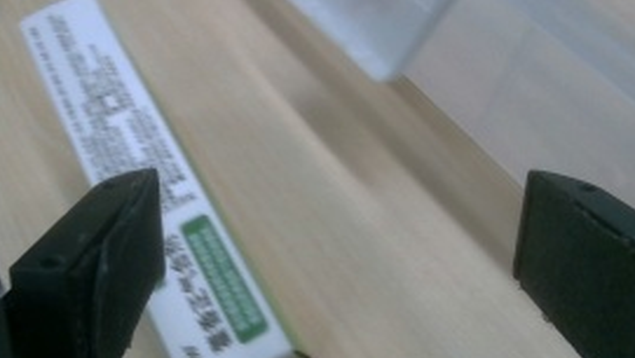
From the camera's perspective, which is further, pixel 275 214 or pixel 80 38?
pixel 275 214

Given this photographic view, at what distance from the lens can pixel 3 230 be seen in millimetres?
231

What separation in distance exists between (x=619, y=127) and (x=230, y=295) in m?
0.133

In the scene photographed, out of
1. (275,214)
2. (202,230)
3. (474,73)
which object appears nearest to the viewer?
(202,230)

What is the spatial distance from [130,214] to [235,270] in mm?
54

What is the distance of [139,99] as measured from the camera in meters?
0.150

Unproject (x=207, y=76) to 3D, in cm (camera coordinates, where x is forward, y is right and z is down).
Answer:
(26.5, -5.8, -5.4)

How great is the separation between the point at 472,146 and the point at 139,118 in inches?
6.26

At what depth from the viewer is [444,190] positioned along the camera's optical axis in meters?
0.236

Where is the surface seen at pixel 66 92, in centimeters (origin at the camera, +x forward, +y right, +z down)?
(15.2, -7.7, -2.7)

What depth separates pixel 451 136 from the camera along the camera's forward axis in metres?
0.247

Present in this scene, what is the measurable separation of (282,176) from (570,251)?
0.166 m

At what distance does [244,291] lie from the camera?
0.129 metres

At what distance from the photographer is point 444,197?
0.235 meters

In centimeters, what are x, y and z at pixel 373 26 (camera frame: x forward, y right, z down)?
(19.8, 2.2, -5.9)

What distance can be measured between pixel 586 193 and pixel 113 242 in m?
0.077

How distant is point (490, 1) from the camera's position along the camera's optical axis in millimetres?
172

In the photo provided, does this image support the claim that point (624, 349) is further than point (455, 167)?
No

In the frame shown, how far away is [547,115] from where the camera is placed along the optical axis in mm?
191

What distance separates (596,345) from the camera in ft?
0.267

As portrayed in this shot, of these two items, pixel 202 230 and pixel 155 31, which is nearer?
pixel 202 230

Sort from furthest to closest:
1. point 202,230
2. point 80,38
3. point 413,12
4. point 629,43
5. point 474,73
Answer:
point 629,43 > point 474,73 > point 413,12 > point 80,38 > point 202,230

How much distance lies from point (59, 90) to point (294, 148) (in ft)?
0.383
